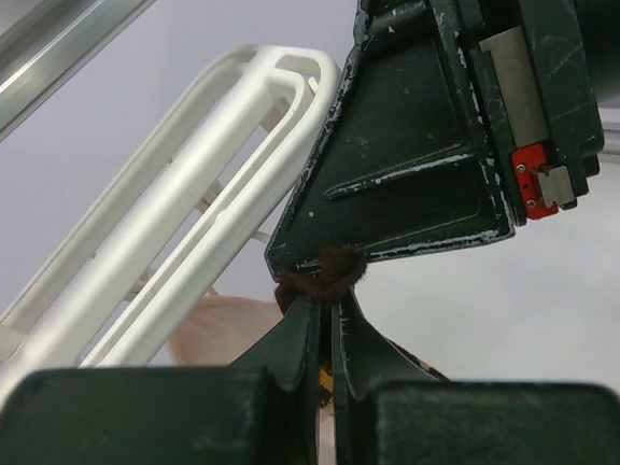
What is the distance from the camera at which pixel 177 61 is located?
0.502 metres

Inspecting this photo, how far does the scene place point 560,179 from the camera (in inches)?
3.94

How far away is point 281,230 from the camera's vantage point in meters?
0.142

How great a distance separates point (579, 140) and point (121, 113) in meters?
0.494

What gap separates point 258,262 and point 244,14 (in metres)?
0.328

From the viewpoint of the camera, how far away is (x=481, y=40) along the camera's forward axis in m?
0.100

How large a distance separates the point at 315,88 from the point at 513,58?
80 mm

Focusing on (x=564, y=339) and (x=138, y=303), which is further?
(x=564, y=339)

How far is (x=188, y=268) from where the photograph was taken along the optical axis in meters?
0.142

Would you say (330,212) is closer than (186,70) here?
Yes

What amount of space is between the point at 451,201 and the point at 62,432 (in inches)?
4.23

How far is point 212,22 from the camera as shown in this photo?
0.509 m

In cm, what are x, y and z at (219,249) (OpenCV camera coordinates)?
(-3.1, 0.6, 14.4)

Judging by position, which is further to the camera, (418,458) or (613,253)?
(613,253)

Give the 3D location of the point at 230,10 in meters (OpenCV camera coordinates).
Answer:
(-0.096, -0.270, 0.516)

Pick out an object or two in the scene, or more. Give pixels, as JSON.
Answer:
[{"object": "hanger", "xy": [189, 229]}]

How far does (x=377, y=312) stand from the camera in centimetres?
63.1

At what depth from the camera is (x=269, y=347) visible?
0.089 meters
